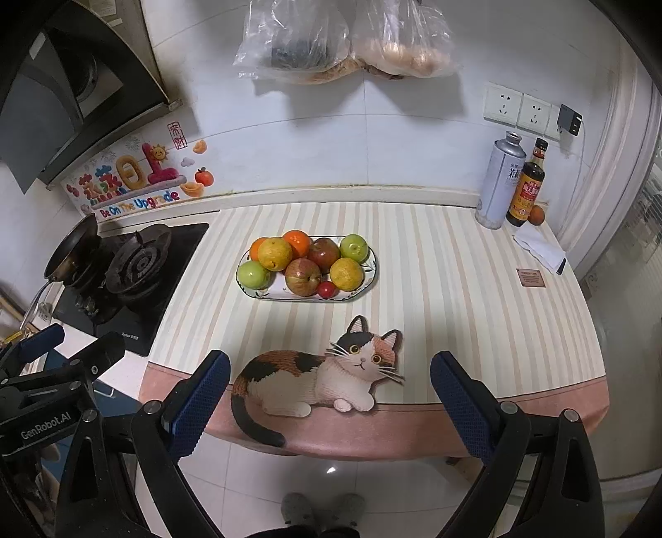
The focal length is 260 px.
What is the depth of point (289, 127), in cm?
49.3
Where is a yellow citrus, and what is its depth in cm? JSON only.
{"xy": [274, 253], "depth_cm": 43.1}
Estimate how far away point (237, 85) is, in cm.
40.0
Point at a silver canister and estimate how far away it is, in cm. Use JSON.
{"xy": [499, 182], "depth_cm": 43.9}
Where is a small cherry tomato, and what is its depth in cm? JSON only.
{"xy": [327, 289], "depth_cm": 43.7}
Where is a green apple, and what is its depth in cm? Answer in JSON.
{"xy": [253, 274], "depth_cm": 45.4}
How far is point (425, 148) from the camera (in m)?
0.495
